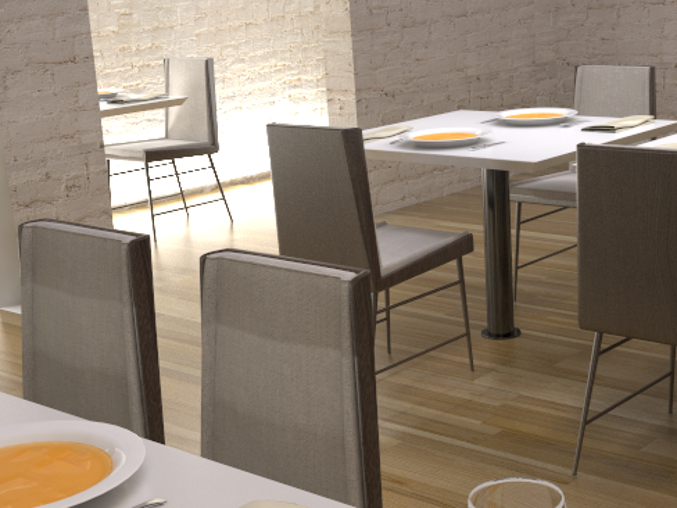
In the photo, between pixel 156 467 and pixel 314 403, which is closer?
pixel 156 467

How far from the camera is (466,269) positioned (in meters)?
5.53

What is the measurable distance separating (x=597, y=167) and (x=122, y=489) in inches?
71.7

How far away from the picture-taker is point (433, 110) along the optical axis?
23.3 feet

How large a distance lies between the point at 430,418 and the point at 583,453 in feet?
1.77

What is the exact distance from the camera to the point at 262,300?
2079 millimetres

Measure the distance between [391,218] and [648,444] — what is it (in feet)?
11.1

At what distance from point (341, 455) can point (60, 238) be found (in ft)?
2.66

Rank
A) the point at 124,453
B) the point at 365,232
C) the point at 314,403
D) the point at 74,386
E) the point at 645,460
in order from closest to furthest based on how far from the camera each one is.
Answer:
the point at 124,453 < the point at 314,403 < the point at 74,386 < the point at 645,460 < the point at 365,232

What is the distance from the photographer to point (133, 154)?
6499mm

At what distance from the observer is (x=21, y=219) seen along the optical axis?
5223 millimetres

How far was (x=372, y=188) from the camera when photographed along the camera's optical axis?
22.3 feet

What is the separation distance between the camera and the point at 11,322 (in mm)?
5195

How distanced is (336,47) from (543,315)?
8.03 feet

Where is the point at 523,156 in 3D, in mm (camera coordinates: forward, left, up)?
(3840, -583, 308)

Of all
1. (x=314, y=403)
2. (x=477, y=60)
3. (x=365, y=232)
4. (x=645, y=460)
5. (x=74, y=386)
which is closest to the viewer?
(x=314, y=403)

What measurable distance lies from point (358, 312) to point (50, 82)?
11.9 feet

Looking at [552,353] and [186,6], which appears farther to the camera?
[186,6]

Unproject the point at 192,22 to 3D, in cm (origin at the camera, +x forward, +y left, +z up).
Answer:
(766, 89, 142)

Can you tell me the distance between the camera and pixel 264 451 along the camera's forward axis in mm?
2110

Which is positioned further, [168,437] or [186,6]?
[186,6]

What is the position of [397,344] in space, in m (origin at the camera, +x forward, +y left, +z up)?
(4.53, -0.22, -0.34)

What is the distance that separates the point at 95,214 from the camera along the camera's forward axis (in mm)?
5485
